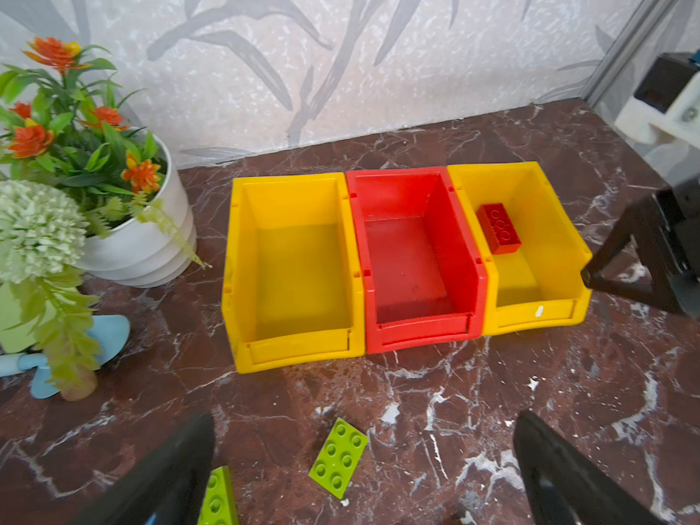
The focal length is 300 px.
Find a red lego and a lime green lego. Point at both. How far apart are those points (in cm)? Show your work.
Red lego: at (498, 229), depth ≈ 39.0 cm
Lime green lego: at (345, 443), depth ≈ 26.6 cm
Difference across the image ≈ 26.6 cm
Depth difference = 39.0 - 26.6 = 12.4 cm
Total distance = √(difference across the image² + depth difference²) = √(26.6² + 12.4²) = 29.3 cm
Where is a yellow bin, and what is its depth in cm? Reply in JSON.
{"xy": [291, 298], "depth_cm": 34.4}
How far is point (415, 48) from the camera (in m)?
0.439
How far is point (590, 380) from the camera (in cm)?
33.1
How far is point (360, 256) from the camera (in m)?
0.288
